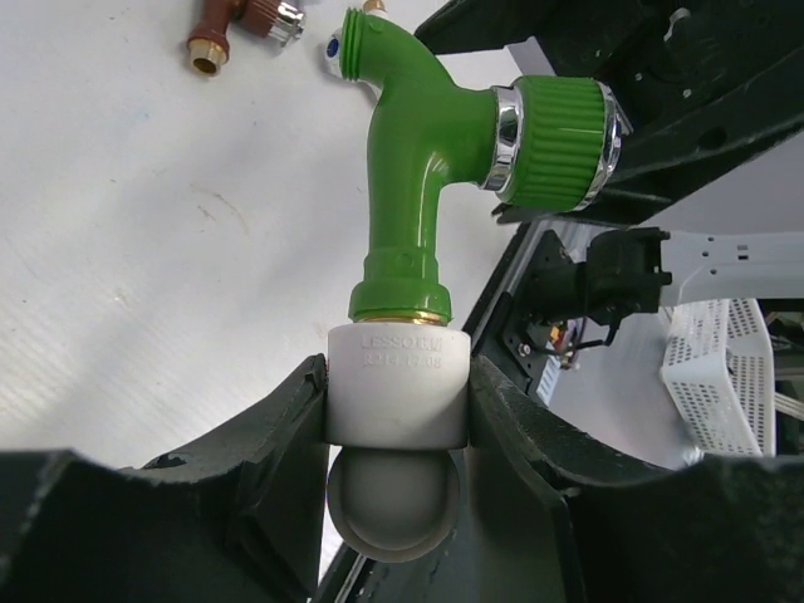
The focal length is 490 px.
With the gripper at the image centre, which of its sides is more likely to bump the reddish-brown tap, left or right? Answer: left
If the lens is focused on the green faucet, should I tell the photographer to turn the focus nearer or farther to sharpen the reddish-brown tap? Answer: farther
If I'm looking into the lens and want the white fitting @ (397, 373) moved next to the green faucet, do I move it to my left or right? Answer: left
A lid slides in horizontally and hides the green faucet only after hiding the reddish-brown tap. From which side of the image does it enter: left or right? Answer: left
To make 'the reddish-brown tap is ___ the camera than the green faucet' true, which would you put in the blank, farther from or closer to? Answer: farther from
